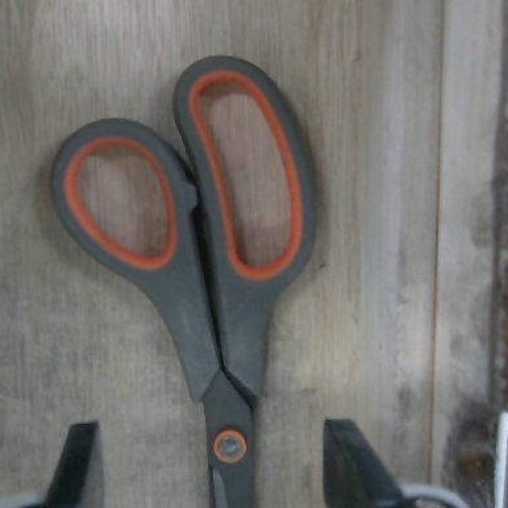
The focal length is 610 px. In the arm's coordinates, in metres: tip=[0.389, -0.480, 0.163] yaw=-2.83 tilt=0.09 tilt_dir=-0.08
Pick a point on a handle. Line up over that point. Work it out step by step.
Handle: pixel (246, 290)
Going straight down, the gripper lands at: (212, 410)
Offset right in the picture ~ 0.011 m
Offset up in the picture ~ 0.037 m
Picture right, in the arm's axes = (cos(yaw), sin(yaw)) = (cos(-2.83), sin(-2.83)) = (-0.952, -0.307)
Picture up, in the arm's axes = (-sin(yaw), cos(yaw)) = (0.307, -0.952)
Move = offset right * picture right + offset up * picture up = 0.011 * (-0.952, -0.307) + 0.037 * (0.307, -0.952) = (0.001, -0.039) m
Target = tip + move = (0.389, -0.480) + (0.001, -0.039) = (0.390, -0.519) m
Length of the move = sqrt(0.001**2 + (-0.039)**2) = 0.039 m
Lined up to begin with (within 0.02 m)? 0.039 >= 0.02, so no
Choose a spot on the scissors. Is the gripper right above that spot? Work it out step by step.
Scissors: pixel (213, 300)
Going straight down, the gripper lands at: (212, 410)
Offset right in the picture ~ 0.001 m
Offset up in the picture ~ 0.034 m
Picture right, in the arm's axes = (cos(yaw), sin(yaw)) = (cos(-2.83), sin(-2.83)) = (-0.952, -0.307)
Picture up, in the arm's axes = (-sin(yaw), cos(yaw)) = (0.307, -0.952)
Move = offset right * picture right + offset up * picture up = 0.001 * (-0.952, -0.307) + 0.034 * (0.307, -0.952) = (0.009, -0.033) m
Target = tip + move = (0.389, -0.480) + (0.009, -0.033) = (0.398, -0.513) m
Length of the move = sqrt(0.009**2 + (-0.033)**2) = 0.034 m
Lined up (within 0.02 m)? 0.034 >= 0.02, so no
